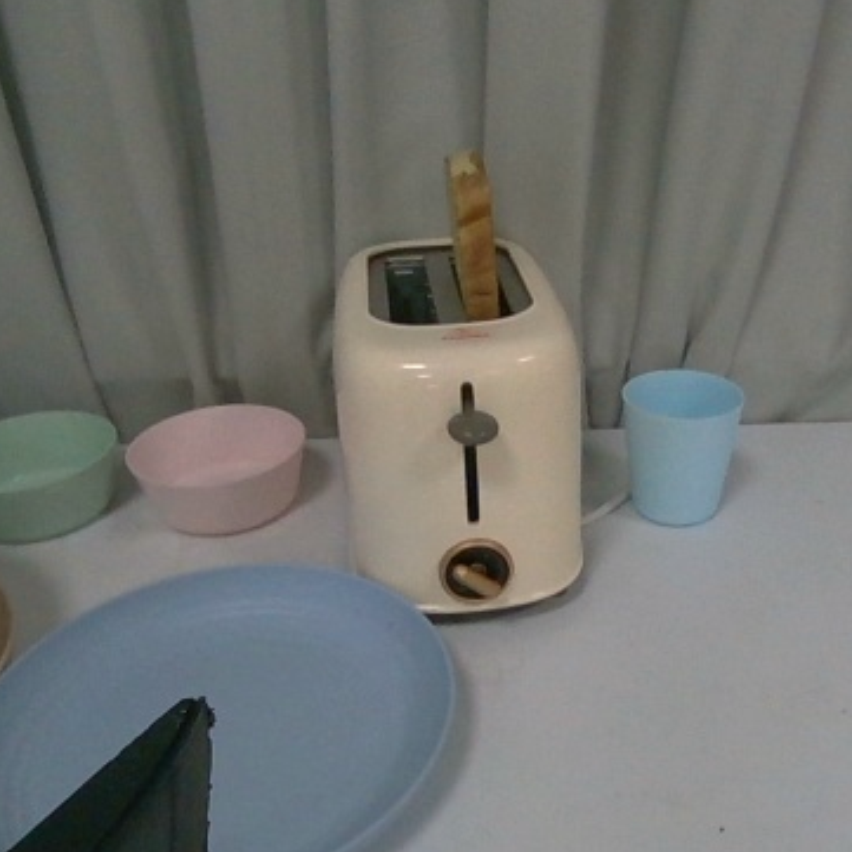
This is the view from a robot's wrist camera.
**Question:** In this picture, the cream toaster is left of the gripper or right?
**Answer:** Left.

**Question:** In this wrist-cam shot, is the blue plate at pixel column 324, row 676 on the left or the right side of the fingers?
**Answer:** Left.

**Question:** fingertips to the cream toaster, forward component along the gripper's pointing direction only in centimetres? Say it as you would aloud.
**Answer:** Thirty-five centimetres.

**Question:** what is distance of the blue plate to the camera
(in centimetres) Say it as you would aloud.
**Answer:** Forty-nine centimetres.

